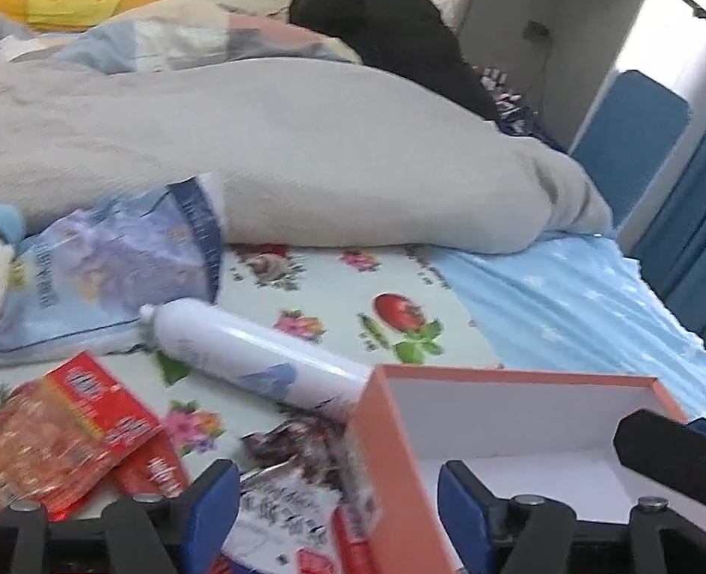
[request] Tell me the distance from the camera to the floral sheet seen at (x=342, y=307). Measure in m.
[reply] 0.649
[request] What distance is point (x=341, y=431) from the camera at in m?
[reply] 0.492
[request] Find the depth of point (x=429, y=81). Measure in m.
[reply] 1.190
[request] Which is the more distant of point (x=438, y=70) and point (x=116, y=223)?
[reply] point (x=438, y=70)
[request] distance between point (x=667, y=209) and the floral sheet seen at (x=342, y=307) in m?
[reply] 2.275
